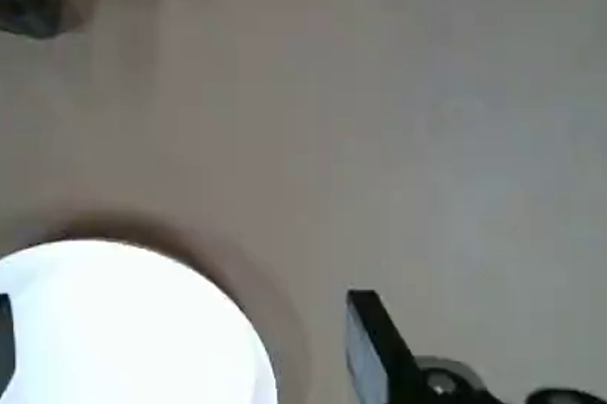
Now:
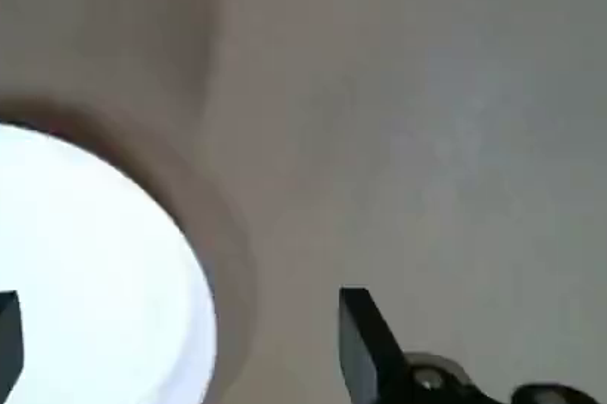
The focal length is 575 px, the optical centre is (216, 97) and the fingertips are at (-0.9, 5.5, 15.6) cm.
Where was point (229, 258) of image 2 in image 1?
[286, 336]
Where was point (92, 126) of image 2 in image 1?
[171, 234]
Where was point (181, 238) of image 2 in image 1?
[246, 322]
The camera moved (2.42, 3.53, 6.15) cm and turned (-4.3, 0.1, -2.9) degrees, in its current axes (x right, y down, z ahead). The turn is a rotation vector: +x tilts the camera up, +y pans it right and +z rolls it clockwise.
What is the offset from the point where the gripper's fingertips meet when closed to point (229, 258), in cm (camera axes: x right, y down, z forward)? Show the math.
Match in image 1: (286, 336)
Lens distortion: small
Corrected for the turn = (286, 336) rotated by (4.3, -0.1, 2.9) degrees = (272, 290)
Parallax in x = 272 - 229 = 43 px
Pixels from centre = 272 - 216 = 56 px
Depth = (focal length · move right - pixels from centre · move ahead) / parallax = (575 · 2.42 - 56 · 6.15) / 43 = (1391.5 - 344.4) / 43 = 1047.1 / 43 = 24.4 cm
Right of the camera = (x - centre x) · depth / focal length = (229 - 216) · 24.4 / 575 = 0.6 cm
Down from the camera = (y - centre y) · depth / focal length = (258 - 97) · 24.4 / 575 = 6.8 cm
From the fingertips = (right, down, depth) - fingertips = (0.6, 6.8, 24.4) - (-0.9, 5.5, 15.6) = (1.5, 1.3, 8.8) cm
Between the fingers? no
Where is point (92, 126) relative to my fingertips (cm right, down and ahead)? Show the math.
Match in image 1: (171, 234)
Lens distortion: small
Corrected for the turn = (171, 234) rotated by (4.3, -0.1, 2.9) degrees = (165, 187)
Parallax in x = 165 - 92 = 73 px
Pixels from centre = 165 - 216 = -51 px
Depth = (focal length · move right - pixels from centre · move ahead) / parallax = (575 · 2.42 - (-51) · 6.15) / 73 = (1391.5 - (-313.65)) / 73 = 1705.15 / 73 = 23.4 cm
Right of the camera = (x - centre x) · depth / focal length = (92 - 216) · 23.4 / 575 = -5.0 cm
Down from the camera = (y - centre y) · depth / focal length = (126 - 97) · 23.4 / 575 = 1.2 cm
From the fingertips = (right, down, depth) - fingertips = (-5.0, 1.2, 23.4) - (-0.9, 5.5, 15.6) = (-4.1, -4.3, 7.8) cm
Between the fingers? no
